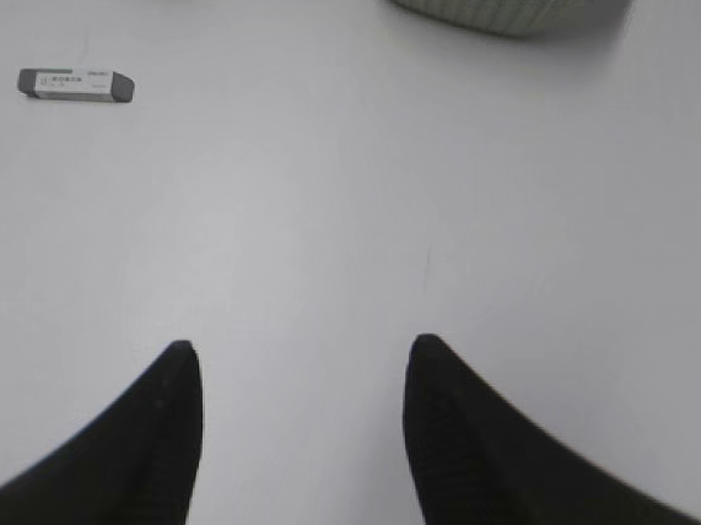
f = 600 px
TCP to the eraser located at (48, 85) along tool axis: 26.5 cm
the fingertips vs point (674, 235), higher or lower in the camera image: lower
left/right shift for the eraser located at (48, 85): left 14.3 cm
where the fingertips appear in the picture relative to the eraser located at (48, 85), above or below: below
